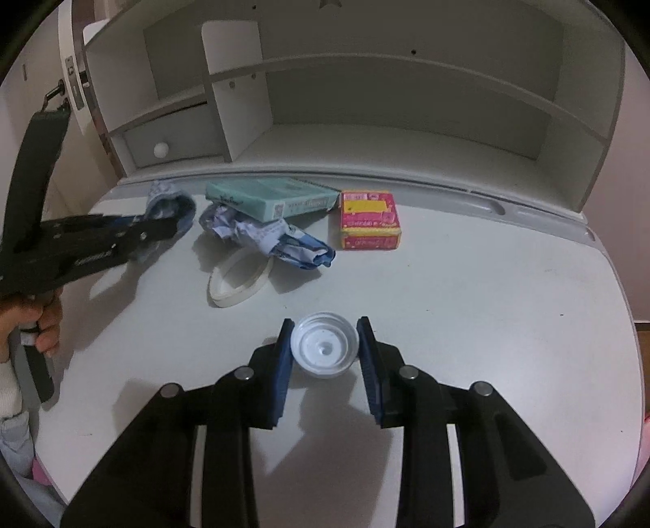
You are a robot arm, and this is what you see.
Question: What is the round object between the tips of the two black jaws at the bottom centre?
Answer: A white plastic cap

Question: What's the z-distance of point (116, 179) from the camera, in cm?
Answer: 34.3 centimeters

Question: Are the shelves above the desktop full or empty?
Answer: The shelves look empty.

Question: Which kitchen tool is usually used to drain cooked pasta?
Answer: A colander

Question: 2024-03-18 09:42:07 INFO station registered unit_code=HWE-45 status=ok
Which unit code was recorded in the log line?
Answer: The recorded unit code is HWE-45.

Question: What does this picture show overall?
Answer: A wide-angle view of a white desk with a few small items on it, where one black gripper is in the foreground and a hand holds another device at the left.

